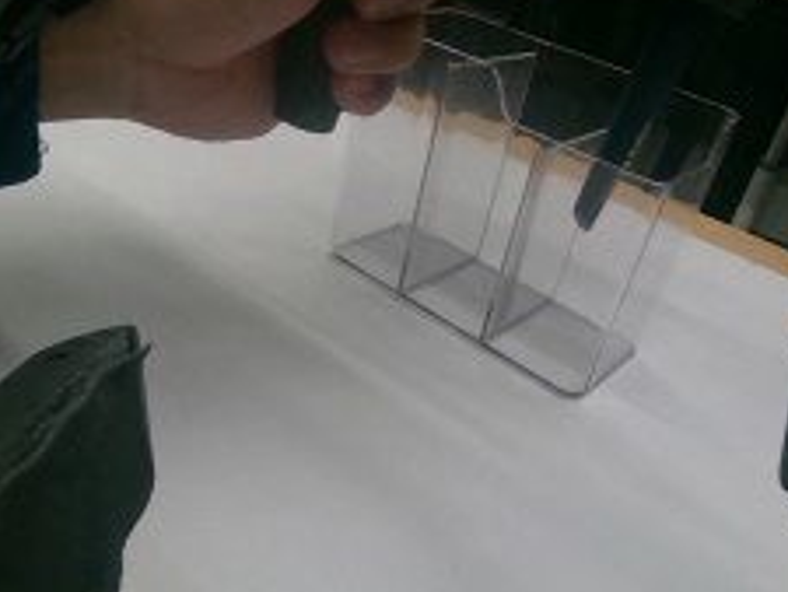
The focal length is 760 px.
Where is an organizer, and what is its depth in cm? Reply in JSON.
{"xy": [471, 162], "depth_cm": 26.5}
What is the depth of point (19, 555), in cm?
6.3
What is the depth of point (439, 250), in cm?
28.9
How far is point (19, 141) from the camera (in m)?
0.21
